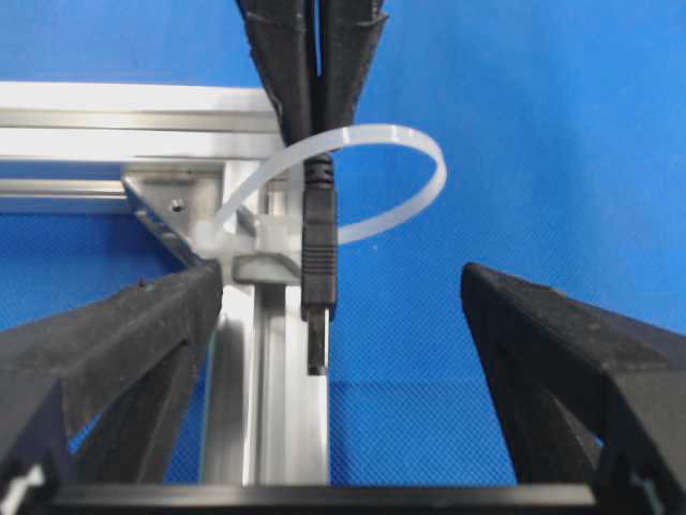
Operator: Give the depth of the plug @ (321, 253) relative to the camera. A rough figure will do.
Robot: approx. 14 centimetres
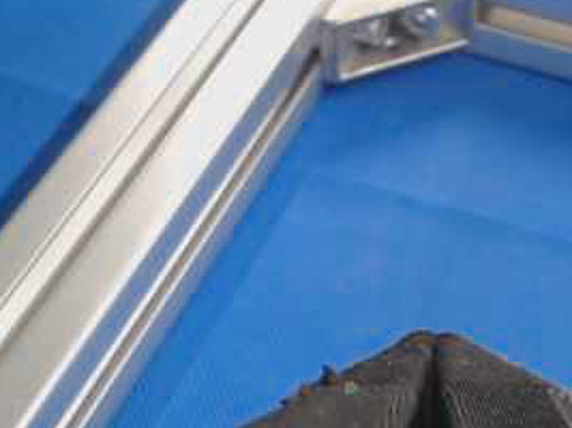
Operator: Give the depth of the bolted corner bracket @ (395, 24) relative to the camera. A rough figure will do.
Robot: approx. 34 centimetres
